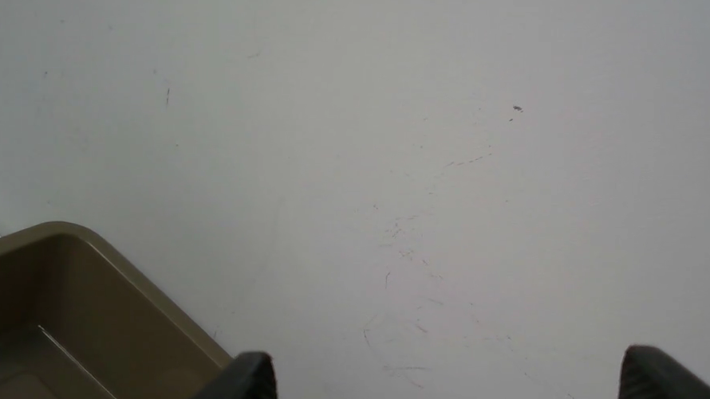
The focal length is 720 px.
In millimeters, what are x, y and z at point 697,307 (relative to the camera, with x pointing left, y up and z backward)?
(-200, -64, -407)

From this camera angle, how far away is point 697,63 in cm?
37.3

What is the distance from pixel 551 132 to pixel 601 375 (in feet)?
0.53

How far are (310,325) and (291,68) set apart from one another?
191 mm

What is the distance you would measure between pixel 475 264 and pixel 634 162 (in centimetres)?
12.3

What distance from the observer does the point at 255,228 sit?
1.791 ft

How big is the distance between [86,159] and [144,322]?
138mm

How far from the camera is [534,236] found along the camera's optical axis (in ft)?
1.46

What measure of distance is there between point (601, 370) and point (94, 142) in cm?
41.9

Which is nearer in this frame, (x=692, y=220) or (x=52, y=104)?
(x=692, y=220)

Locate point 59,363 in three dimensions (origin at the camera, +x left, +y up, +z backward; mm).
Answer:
(238, -133, -613)

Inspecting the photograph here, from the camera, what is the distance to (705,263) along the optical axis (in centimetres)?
39.9

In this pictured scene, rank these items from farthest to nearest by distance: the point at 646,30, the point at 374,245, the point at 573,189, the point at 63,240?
the point at 63,240, the point at 374,245, the point at 573,189, the point at 646,30

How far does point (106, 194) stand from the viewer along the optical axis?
607 mm

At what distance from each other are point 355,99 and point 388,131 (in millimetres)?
30

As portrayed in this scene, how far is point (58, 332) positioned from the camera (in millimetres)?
625

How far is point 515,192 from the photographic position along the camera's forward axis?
0.44m

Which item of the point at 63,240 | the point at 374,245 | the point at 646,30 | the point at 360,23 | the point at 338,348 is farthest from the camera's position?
the point at 63,240

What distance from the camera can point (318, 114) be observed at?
0.49m

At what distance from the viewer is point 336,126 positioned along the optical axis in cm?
49.0

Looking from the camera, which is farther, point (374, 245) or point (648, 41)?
point (374, 245)

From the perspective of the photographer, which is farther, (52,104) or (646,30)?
(52,104)

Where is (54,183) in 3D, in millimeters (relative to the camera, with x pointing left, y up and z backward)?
(247, 13, -630)
